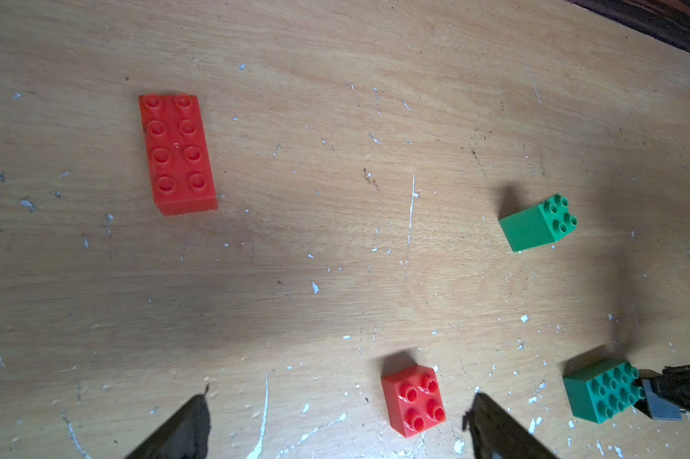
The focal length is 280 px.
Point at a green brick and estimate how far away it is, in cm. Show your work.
Position in the image: (539, 225)
Edge pixels: (531, 207), (548, 243)
Apparent size = sqrt((548 - 531)**2 + (243 - 207)**2) = 40 px
Physical size ~ 3.2 cm
Depth = focal length * physical size / apparent size = 280 * 3.2 / 40 = 22.4 cm
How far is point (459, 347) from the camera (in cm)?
22.1
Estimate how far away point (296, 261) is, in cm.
19.2
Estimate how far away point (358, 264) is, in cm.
20.7
